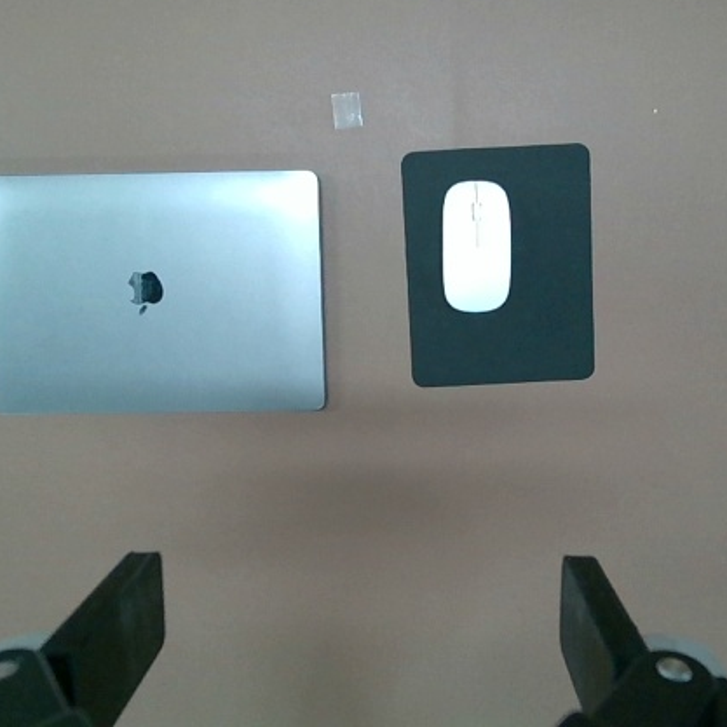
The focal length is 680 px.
[request] If the white mouse slides left in the image, does the sideways gap between it and the laptop get smaller?
1: yes
2: no
[reply] 1: yes
[request] If this photo were mirrored left-to-right, would the white mouse then appear to the left of the laptop?
1: yes
2: no
[reply] 1: yes
[request] Would recording the width of the laptop in place of the width of the white mouse overestimate or underestimate the true width of the white mouse?
1: overestimate
2: underestimate
[reply] 1: overestimate
[request] In a smallest-to-largest lineup, would putting the white mouse after the laptop be a mistake?
1: no
2: yes
[reply] 2: yes
